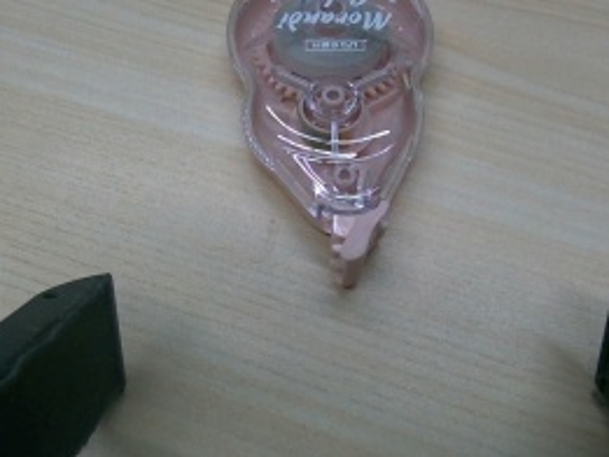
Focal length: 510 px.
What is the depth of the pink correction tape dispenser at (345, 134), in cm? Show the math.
Physical size ≈ 4.0 cm
Opposite edges: (246, 134), (418, 134)
Apparent size = 418 - 246 = 172 px
Distance from the camera = focal length × physical size / apparent size = 510 × 4.0 / 172 = 11.9 cm
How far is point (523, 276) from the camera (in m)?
0.11
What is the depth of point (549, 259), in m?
0.11
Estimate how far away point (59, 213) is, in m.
0.12
